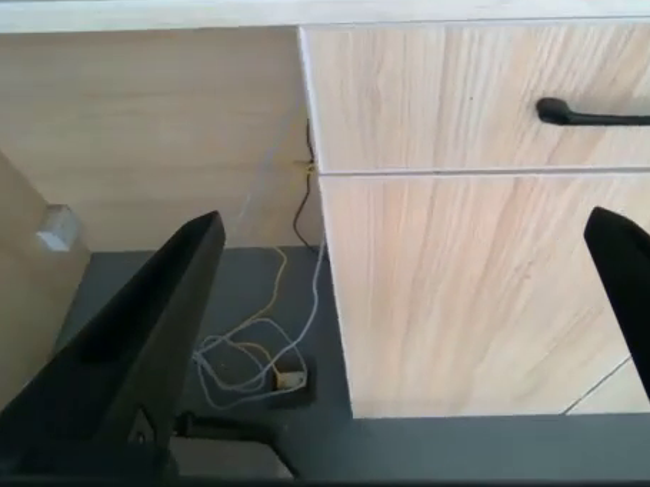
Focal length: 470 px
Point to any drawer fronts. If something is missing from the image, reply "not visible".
(563, 232)
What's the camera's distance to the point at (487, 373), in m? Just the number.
0.818
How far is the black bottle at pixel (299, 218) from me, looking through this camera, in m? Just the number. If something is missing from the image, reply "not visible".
not visible
